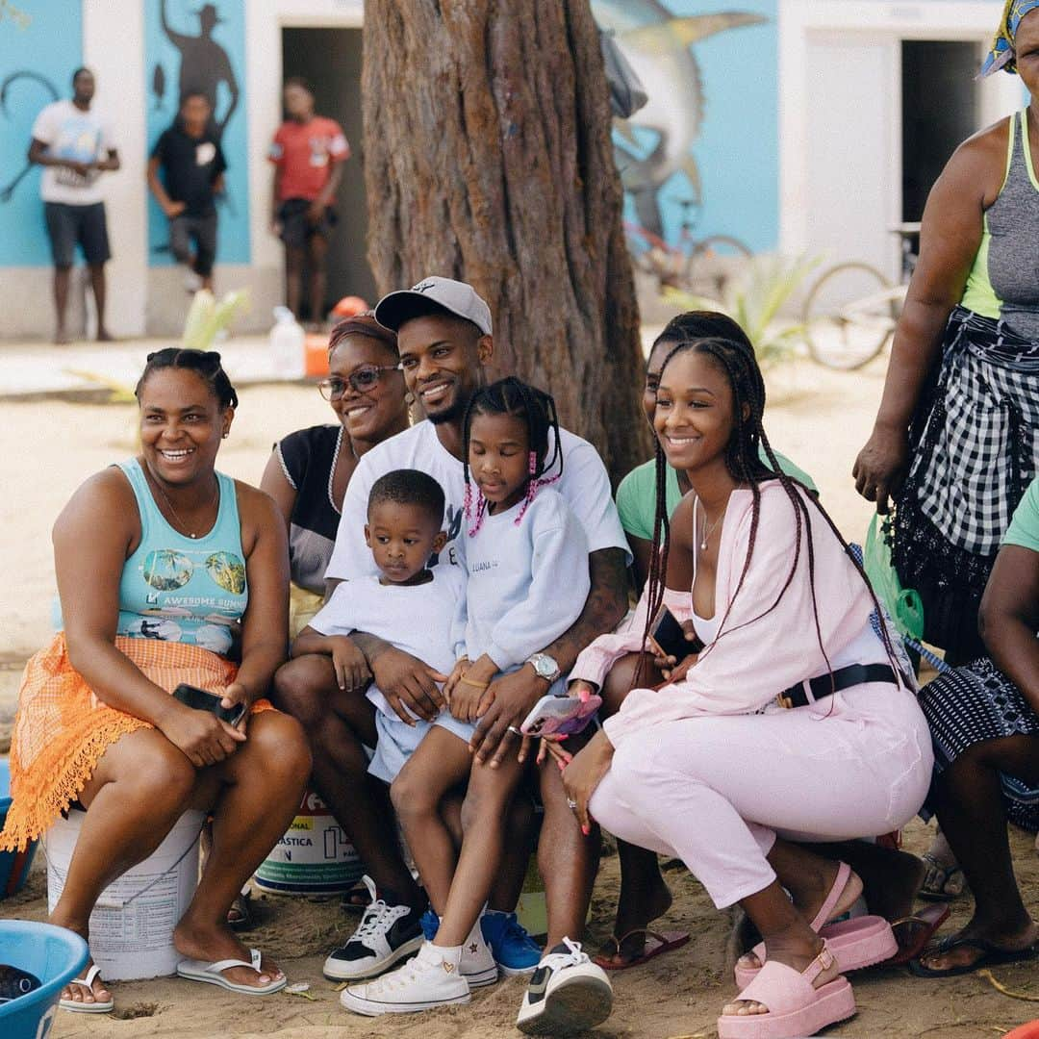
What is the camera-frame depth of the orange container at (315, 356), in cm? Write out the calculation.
Edge pixels: (317, 333), (317, 380)
Physical size parallel to the image plane ~ 34.7 cm
Apparent size = 380 - 333 = 47 px
Focal length ~ 1560 px
Depth = focal length * physical size / apparent size = 1560 * 34.7 / 47 = 1151.7 cm
